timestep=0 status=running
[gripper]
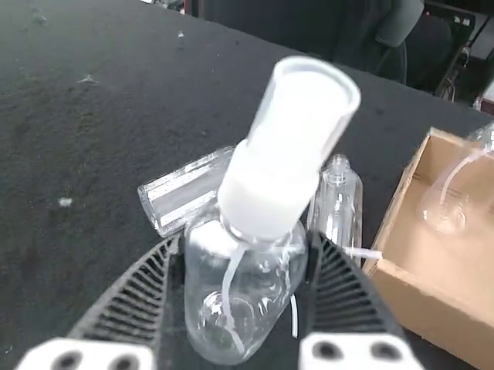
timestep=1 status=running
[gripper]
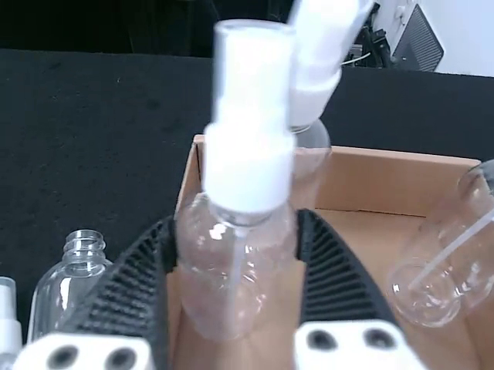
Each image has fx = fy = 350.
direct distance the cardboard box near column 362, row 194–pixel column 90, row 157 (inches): 7
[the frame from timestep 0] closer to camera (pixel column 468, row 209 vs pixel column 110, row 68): pixel column 468, row 209
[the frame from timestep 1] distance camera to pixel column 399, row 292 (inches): 8
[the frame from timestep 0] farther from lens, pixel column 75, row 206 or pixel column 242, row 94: pixel column 242, row 94
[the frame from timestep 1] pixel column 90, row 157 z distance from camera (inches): 10
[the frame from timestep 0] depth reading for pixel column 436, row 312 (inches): 8
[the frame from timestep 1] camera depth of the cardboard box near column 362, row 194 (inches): 8
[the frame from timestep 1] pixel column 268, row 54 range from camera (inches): 3
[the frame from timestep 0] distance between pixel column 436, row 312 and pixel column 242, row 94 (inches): 10
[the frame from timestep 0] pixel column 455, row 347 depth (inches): 9
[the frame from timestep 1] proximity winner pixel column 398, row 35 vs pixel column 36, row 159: pixel column 36, row 159
